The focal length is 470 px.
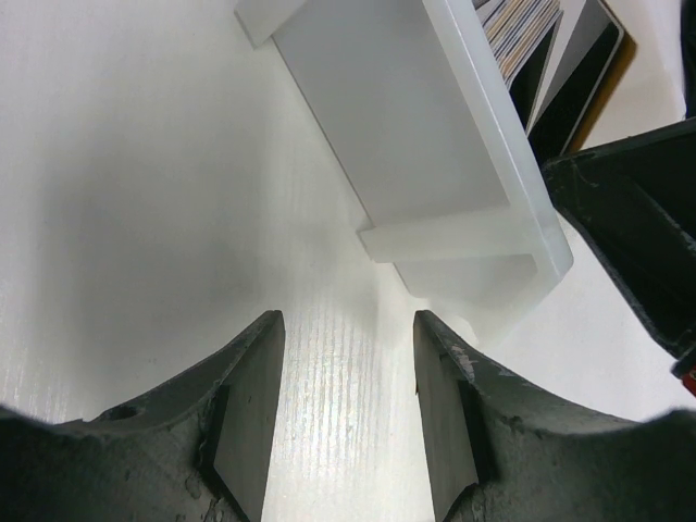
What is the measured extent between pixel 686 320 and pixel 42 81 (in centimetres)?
18.7

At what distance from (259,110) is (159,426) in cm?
12.9

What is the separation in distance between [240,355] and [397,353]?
0.347 ft

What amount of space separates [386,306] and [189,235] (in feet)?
0.277

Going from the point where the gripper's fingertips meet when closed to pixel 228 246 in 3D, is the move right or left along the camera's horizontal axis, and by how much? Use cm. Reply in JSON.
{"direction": "left", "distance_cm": 4.0}

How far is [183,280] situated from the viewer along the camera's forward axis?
0.148 meters

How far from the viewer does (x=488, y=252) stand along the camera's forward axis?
5.86 inches

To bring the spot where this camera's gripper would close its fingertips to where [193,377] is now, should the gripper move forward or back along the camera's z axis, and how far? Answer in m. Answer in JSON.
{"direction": "back", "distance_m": 0.057}

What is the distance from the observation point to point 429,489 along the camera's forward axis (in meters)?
0.203

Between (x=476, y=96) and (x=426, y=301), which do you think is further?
(x=426, y=301)

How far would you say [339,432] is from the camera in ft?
0.584

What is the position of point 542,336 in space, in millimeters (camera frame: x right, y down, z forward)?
(107, 42, 256)

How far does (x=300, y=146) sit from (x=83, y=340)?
97mm

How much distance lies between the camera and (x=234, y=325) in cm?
15.7

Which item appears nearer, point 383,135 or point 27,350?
point 27,350

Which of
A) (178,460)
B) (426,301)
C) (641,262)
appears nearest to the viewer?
(178,460)

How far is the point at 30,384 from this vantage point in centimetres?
12.3

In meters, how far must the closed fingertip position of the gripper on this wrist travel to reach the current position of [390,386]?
0.058

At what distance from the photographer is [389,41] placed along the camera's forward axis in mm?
132

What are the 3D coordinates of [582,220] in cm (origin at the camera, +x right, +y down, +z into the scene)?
(7.8, -1.4, 15.5)

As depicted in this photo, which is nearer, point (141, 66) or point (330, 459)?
point (141, 66)

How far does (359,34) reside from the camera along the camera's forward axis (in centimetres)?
13.9

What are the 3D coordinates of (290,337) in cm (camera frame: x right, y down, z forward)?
(-2.0, 2.7, 16.8)

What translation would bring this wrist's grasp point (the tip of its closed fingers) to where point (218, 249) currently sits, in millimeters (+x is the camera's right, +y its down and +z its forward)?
(-43, -23, 6)

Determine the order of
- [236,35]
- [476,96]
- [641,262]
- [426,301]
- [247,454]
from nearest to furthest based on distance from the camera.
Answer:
[247,454]
[476,96]
[641,262]
[236,35]
[426,301]

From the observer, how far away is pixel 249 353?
0.339 ft

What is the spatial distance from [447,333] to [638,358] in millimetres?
276
